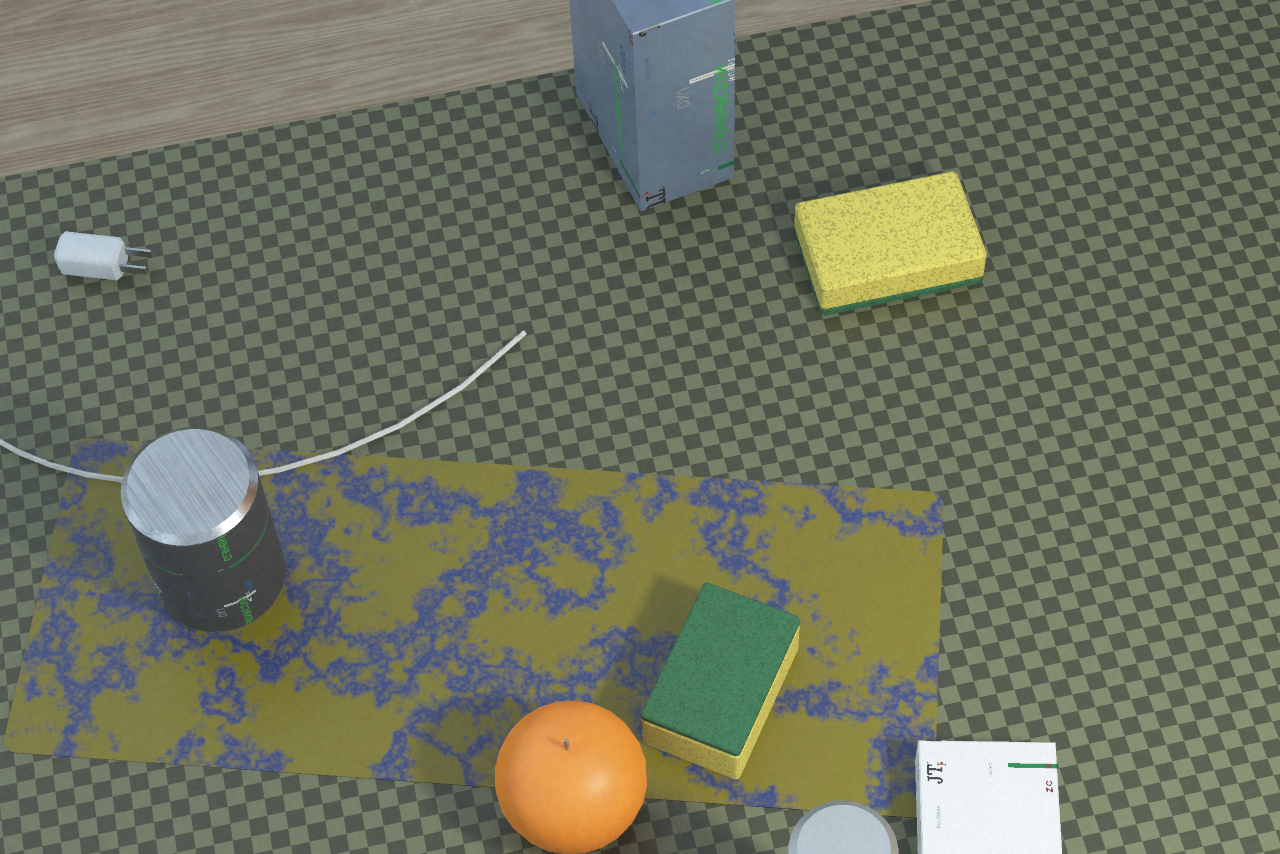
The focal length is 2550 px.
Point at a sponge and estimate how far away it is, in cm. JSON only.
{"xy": [889, 243], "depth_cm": 153.7}
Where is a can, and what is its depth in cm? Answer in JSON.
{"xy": [204, 528], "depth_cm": 135.4}
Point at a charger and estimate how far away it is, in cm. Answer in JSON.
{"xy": [96, 256], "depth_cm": 155.8}
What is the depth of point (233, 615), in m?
1.43
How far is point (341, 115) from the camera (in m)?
1.64
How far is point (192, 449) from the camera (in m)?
1.38
